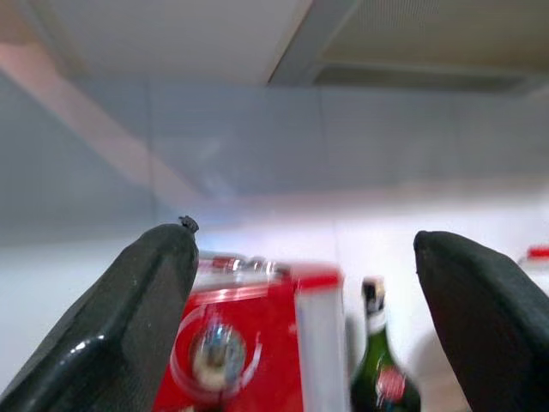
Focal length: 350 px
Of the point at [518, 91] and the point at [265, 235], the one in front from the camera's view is the point at [265, 235].
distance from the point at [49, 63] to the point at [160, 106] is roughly 0.158 metres
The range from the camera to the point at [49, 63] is 0.494 metres.
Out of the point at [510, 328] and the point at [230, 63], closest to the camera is the point at [510, 328].
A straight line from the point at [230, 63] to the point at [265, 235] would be 0.265 metres long.
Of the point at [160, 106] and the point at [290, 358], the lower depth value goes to the point at [290, 358].
